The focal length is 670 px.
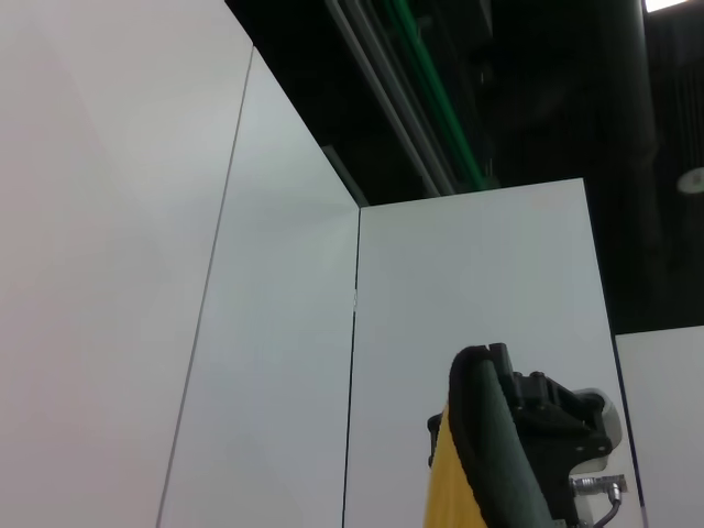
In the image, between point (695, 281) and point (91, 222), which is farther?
point (695, 281)

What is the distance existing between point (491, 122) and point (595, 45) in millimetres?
628

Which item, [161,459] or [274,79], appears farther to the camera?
[274,79]

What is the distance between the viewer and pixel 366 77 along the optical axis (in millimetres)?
2627

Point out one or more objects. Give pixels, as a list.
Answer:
- towel [484,462]

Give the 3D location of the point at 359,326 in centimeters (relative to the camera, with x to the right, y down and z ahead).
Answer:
(2.4, 9.9, 112.3)

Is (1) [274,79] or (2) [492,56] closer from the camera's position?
(1) [274,79]

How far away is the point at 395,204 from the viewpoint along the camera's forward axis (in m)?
1.27

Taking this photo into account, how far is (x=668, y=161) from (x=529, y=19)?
50.04 inches

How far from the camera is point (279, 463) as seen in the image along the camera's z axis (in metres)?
0.82

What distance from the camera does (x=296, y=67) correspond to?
2.68m

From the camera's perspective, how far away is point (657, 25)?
2.80m

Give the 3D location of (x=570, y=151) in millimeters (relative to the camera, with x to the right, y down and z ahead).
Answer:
(1163, -598, 3478)

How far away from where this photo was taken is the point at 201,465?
671 millimetres

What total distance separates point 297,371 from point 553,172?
3.05 meters

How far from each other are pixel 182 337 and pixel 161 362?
0.04 m

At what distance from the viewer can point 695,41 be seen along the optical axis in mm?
2850

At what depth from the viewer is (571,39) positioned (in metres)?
2.84
